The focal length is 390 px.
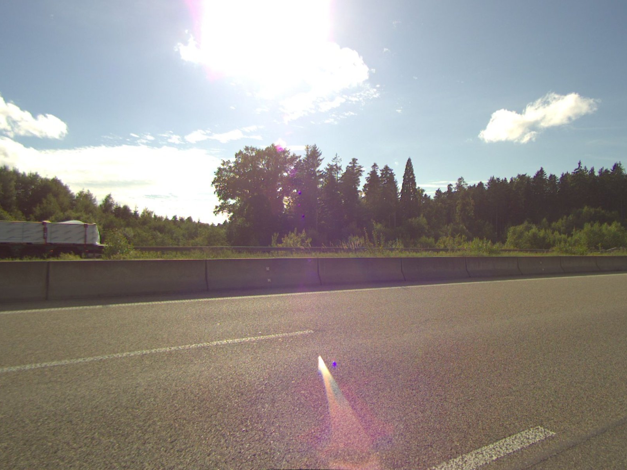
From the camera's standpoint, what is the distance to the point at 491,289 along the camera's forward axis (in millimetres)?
11431

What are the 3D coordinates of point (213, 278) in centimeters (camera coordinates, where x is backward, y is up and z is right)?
(-1023, -111, -267)

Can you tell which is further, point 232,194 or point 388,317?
point 232,194

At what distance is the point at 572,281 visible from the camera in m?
13.8

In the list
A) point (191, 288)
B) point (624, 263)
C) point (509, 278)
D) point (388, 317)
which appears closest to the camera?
point (388, 317)

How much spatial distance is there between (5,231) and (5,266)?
37.6ft

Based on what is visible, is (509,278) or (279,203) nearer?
(509,278)

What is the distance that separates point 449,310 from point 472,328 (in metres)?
1.54

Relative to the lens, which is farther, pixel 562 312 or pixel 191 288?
pixel 191 288

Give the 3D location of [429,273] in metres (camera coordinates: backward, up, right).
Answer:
(-14.41, -1.39, 4.29)

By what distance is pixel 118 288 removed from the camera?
29.4 feet

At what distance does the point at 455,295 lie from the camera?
9.92 m

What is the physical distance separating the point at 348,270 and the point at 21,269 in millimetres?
8652

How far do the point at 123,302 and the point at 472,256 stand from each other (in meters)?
13.3

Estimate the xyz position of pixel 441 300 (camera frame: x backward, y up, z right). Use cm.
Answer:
(-924, -149, 304)

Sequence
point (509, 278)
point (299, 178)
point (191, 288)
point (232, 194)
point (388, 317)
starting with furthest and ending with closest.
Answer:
point (299, 178)
point (232, 194)
point (509, 278)
point (191, 288)
point (388, 317)

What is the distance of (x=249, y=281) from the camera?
35.3ft

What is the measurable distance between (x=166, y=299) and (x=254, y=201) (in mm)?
65137

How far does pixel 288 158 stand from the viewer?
3114 inches

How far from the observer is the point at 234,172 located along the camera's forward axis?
7820 centimetres

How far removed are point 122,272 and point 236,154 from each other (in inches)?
2765

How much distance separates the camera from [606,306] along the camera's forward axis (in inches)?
321

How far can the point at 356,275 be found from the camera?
12672 mm
